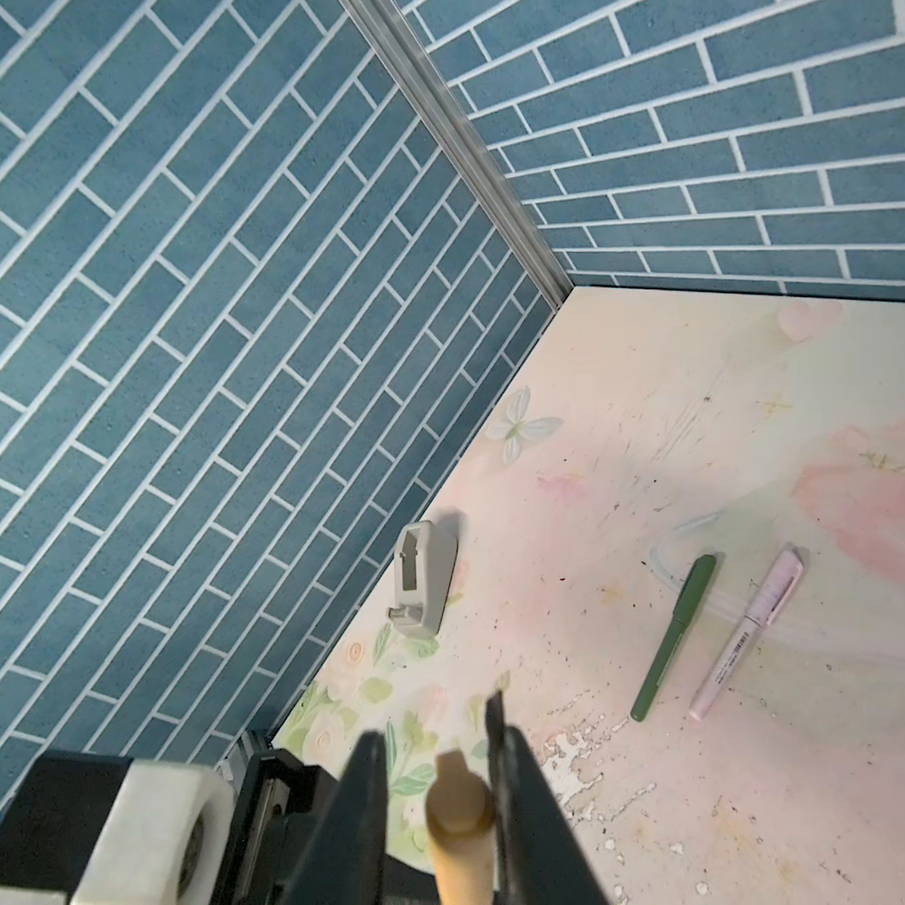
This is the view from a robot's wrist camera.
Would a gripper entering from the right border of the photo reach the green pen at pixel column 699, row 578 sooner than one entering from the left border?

yes

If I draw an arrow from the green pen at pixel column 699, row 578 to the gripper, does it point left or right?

left

